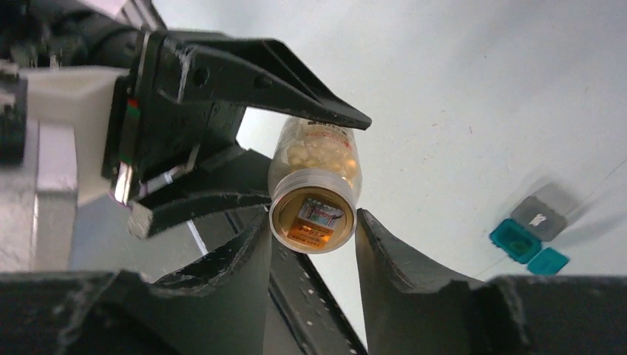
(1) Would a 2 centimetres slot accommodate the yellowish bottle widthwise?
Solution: No
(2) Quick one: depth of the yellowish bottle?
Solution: 14.0 centimetres
